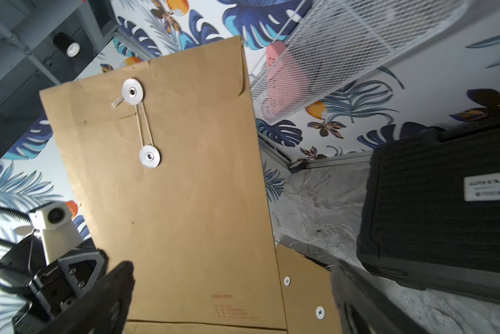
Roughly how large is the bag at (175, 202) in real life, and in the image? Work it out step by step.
Real size ≈ 29.1 cm
Edges: (139, 63), (207, 323)
Size in pixels = √((207 − 139)² + (323 − 63)²) = 269 px
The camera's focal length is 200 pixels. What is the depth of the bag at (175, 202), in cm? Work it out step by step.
Distance = focal length × real size ÷ size in pixels = 200 × 29.1 ÷ 269 = 21.6 cm
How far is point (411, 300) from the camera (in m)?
0.351
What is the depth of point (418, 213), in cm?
34.7
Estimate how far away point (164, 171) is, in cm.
22.0
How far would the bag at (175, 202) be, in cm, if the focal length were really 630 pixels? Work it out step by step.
Distance = focal length × real size ÷ size in pixels = 630 × 29.1 ÷ 269 = 68.2 cm
